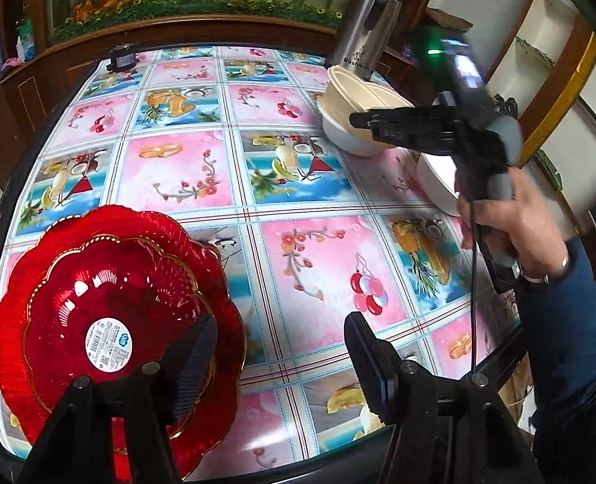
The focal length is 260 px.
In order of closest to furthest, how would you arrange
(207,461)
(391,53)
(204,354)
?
(204,354), (207,461), (391,53)

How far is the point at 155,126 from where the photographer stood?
281 mm

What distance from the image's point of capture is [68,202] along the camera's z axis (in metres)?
0.194

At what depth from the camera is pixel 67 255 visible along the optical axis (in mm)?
143

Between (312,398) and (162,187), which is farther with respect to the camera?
(162,187)

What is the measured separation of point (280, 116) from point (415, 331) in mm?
340

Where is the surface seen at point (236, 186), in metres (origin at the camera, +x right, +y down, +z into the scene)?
(-0.064, -0.059, 0.262)

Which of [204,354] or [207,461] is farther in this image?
[207,461]

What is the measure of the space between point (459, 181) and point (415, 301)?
13.0cm

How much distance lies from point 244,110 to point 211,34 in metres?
0.982

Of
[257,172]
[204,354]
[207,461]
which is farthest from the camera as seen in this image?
[257,172]

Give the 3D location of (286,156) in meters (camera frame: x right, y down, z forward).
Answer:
(-0.013, -0.106, 0.306)

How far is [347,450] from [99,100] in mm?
581

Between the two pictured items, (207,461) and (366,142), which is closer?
(207,461)

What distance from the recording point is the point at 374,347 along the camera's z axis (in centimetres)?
9.0

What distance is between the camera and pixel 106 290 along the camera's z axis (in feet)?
0.534

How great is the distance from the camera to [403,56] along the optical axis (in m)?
1.171

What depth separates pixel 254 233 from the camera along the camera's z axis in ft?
0.777

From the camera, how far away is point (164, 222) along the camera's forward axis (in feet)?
0.555

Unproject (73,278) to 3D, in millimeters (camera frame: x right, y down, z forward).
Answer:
(-181, 28, 146)

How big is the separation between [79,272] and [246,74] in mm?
450

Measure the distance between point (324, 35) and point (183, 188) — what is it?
4.405ft

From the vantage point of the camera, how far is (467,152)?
6.00 inches
